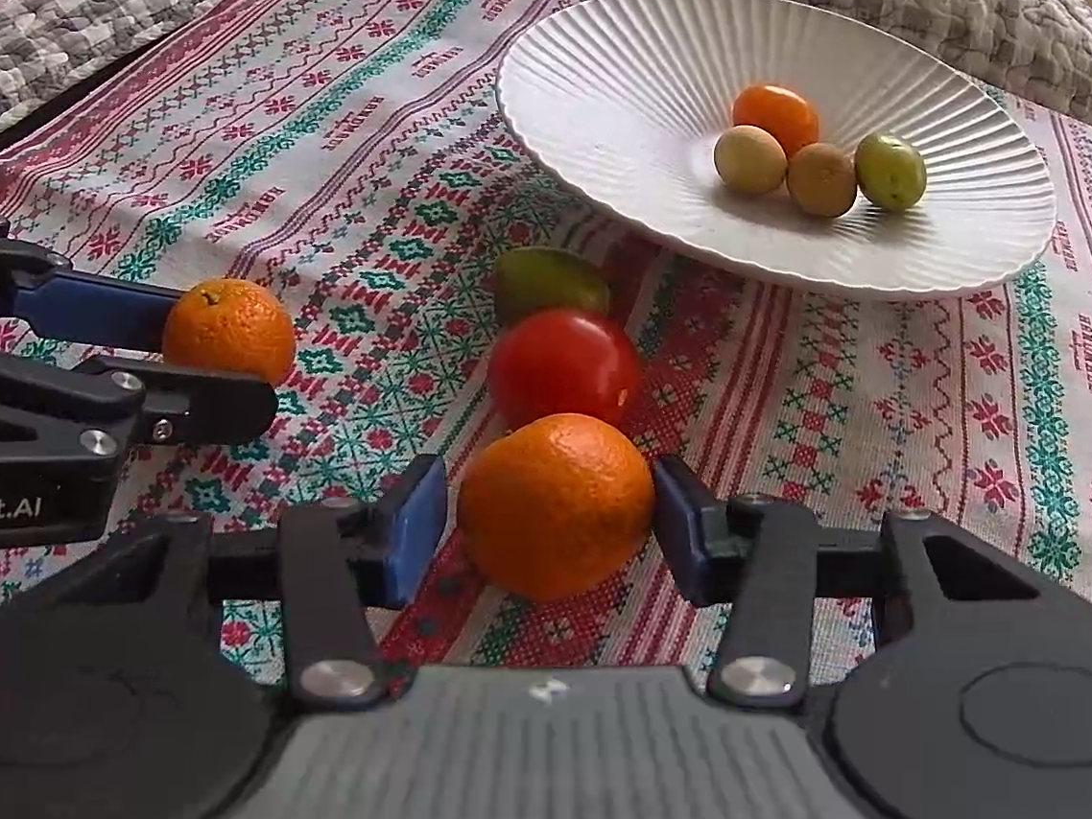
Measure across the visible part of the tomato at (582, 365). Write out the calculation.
True span ≈ 3.8 cm
Opposite edges: (487, 368), (640, 364)
Apparent span = sqrt((640 - 487)^2 + (368 - 364)^2) = 153 px
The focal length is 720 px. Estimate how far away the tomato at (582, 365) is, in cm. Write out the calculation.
Depth = focal length * true span / apparent span = 720 * 3.8 / 153 = 17.9 cm
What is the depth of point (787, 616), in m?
0.067
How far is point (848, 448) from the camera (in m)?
0.175
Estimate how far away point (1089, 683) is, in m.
0.042
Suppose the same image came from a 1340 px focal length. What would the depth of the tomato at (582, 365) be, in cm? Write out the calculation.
Depth = focal length * true span / apparent span = 1340 * 3.8 / 153 = 33.3 cm
